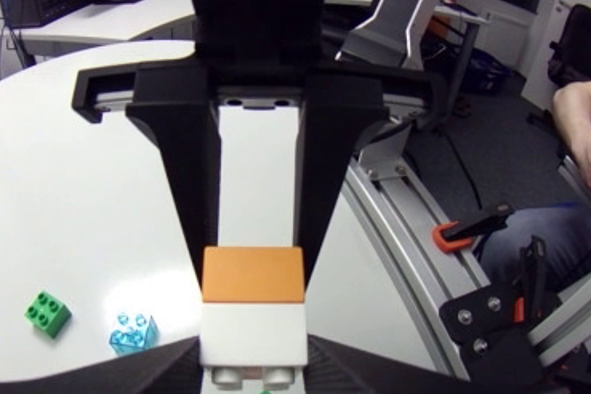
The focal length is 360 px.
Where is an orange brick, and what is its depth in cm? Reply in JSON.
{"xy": [252, 274], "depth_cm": 11.2}
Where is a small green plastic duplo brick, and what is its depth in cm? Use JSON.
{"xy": [48, 314], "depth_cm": 28.5}
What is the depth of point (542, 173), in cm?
162.4
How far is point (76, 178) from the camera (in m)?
0.422
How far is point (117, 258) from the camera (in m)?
0.348
